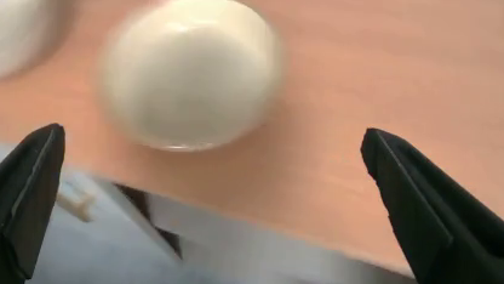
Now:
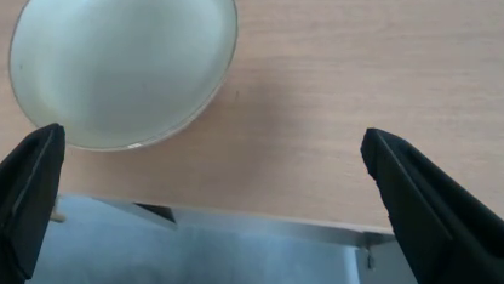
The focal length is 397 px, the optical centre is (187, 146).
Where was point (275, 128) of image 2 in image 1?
[294, 160]
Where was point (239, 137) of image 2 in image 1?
[263, 162]
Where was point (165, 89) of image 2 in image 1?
[213, 113]
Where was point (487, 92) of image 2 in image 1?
[472, 167]
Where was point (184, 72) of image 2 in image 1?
[231, 103]
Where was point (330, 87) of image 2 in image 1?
[344, 138]
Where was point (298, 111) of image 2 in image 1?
[315, 151]
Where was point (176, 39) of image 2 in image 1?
[229, 77]
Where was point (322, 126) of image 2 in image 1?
[333, 167]
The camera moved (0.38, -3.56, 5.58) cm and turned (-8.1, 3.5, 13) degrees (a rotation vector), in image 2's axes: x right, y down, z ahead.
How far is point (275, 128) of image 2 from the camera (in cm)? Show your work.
Same point in image 1: (294, 160)
Lens distortion: small
Without the rotation = (294, 160) rotated by (8.1, -3.5, -13) degrees = (263, 83)
Parallax in y = 83 − 128 = -45 px
Pixels from centre = 83 − 146 = -63 px
Depth = (focal length × move down − pixels from centre × move ahead) / parallax = (397 × (-3.56) − (-63) × 5.58) / (-45) = (-1413.32 − (-351.54)) / (-45) = -1061.78 / (-45) = 23.6 cm
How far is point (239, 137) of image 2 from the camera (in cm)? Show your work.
Same point in image 1: (263, 162)
Lens distortion: small
Without the rotation = (263, 162) rotated by (8.1, -3.5, -13) degrees = (234, 92)
Parallax in y = 92 − 137 = -45 px
Pixels from centre = 92 − 146 = -54 px
Depth = (focal length × move down − pixels from centre × move ahead) / parallax = (397 × (-3.56) − (-54) × 5.58) / (-45) = (-1413.32 − (-301.32)) / (-45) = -1112 / (-45) = 24.7 cm
